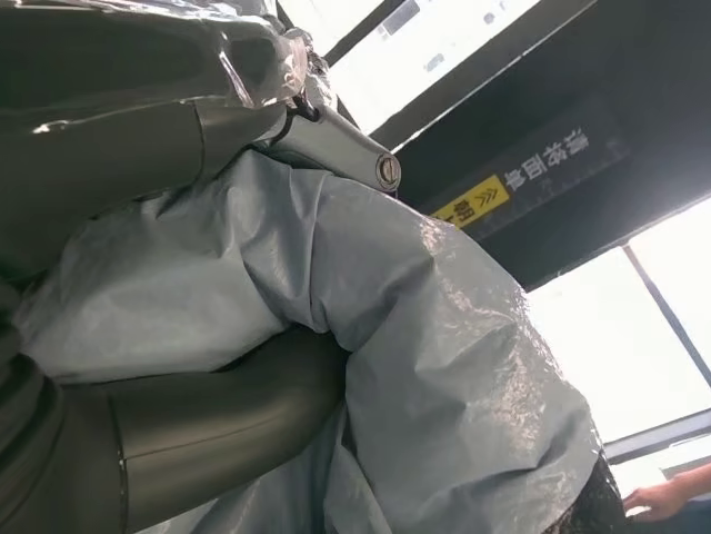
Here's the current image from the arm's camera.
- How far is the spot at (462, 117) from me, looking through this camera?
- About 12.7 inches.
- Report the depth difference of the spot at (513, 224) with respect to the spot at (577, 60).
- About 1.8 inches.
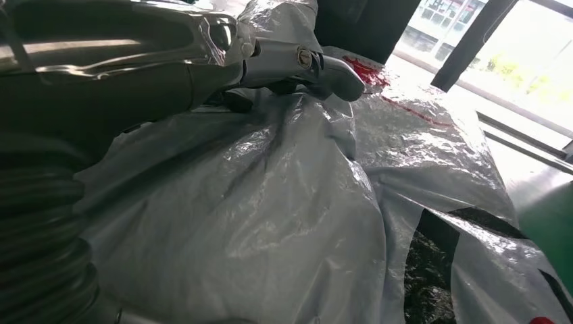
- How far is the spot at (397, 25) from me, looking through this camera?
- About 12.2 inches.
